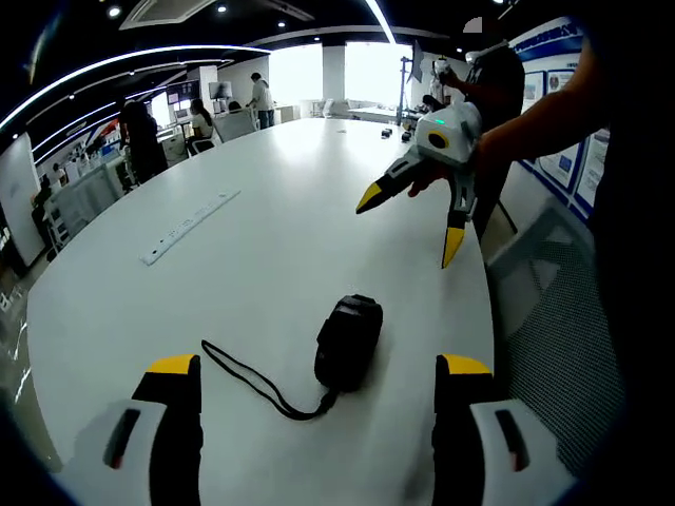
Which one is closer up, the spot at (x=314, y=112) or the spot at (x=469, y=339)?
the spot at (x=469, y=339)
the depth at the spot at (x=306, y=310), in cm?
27.1 cm
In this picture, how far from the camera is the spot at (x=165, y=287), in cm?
28.5 cm
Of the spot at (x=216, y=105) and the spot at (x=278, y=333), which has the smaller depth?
the spot at (x=278, y=333)
